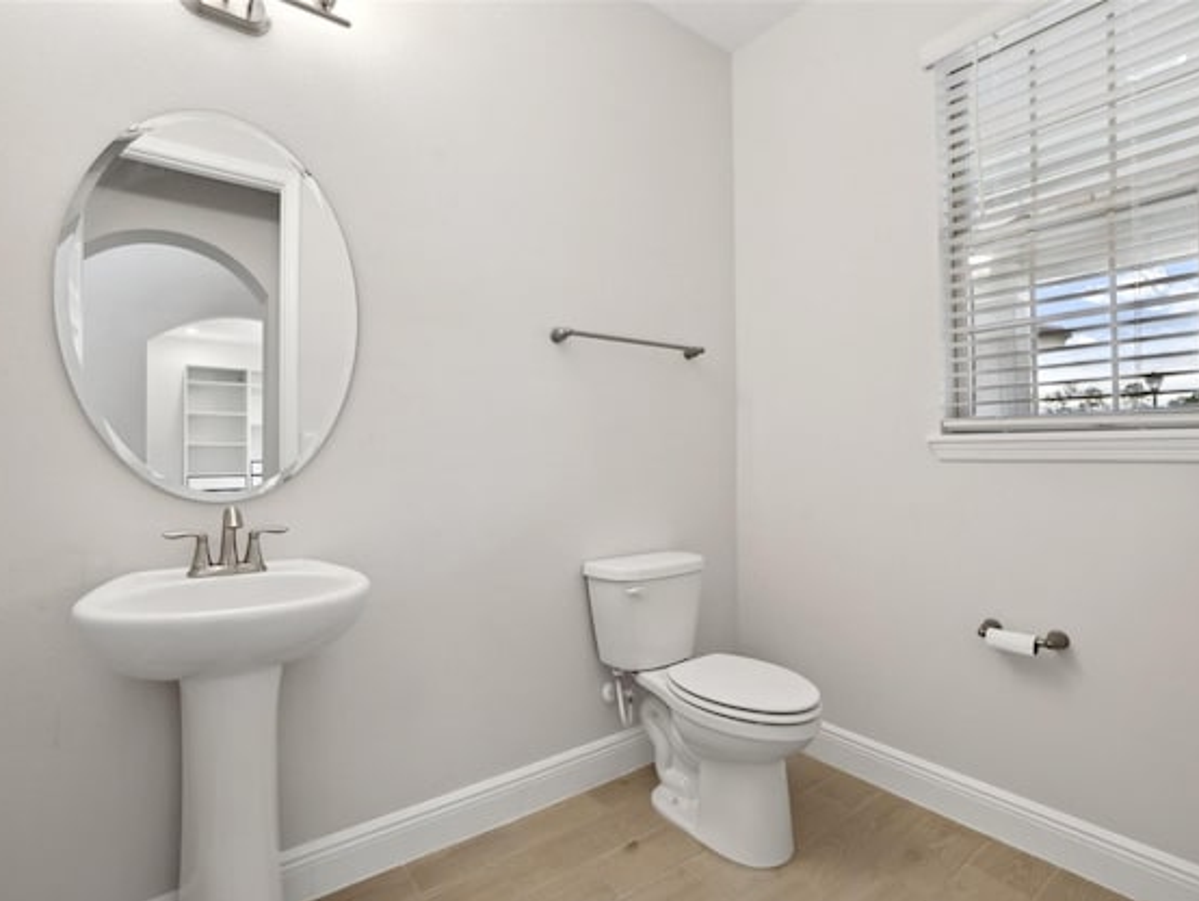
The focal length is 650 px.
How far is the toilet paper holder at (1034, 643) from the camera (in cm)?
158.8
